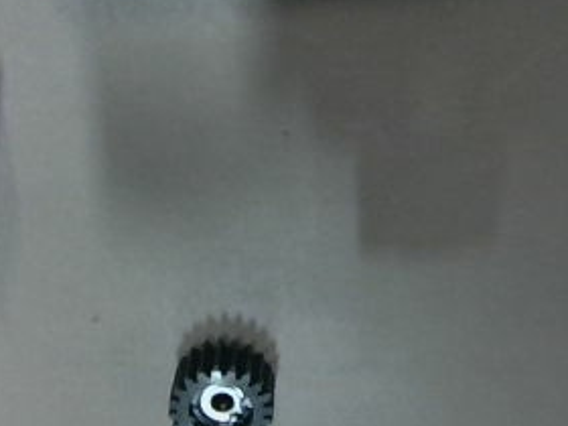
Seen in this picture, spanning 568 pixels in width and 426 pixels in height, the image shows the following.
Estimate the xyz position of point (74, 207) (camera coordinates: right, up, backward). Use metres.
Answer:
(-0.041, 0.001, -0.190)

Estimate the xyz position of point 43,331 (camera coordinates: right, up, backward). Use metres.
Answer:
(-0.050, -0.025, -0.202)

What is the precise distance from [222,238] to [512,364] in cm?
6.9

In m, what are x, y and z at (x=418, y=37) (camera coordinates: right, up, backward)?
(0.025, 0.033, -0.175)

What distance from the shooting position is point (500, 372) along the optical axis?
20.5cm

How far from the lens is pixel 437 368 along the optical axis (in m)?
0.205

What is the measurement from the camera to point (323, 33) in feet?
0.574

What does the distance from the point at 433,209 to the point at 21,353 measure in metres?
0.091

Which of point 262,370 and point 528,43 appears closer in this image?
point 528,43

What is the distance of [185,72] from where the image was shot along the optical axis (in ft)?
0.586

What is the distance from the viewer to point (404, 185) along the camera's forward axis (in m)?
0.187

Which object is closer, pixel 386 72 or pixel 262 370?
pixel 386 72

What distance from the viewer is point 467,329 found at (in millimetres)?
201

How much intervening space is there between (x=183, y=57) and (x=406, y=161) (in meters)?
0.048

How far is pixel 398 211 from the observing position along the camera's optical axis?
0.190m

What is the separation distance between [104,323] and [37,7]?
0.067m

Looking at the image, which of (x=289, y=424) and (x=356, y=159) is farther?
(x=289, y=424)

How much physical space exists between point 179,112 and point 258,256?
0.112 ft

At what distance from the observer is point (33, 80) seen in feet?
0.588

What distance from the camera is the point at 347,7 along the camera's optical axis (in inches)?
6.81

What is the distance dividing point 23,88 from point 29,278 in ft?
0.133
